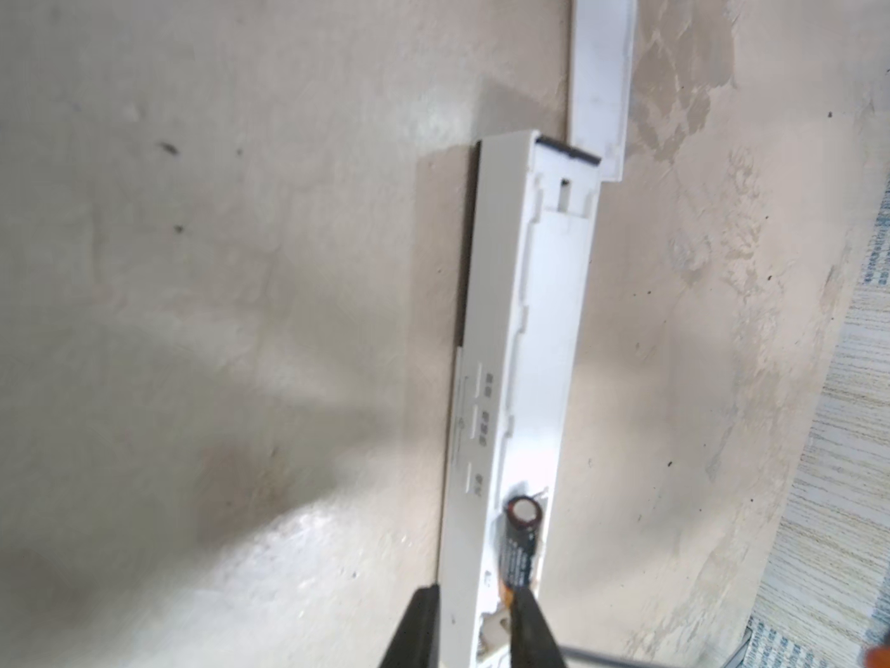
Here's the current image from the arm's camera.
Tell me how far the end effector's fingertips are from the opened remote control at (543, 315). In meters, please. No need to be exact.
approximately 0.07m
Tell me how far the end effector's fingertips are from the dark battery. In meters, please. No need to be exact.
approximately 0.03m
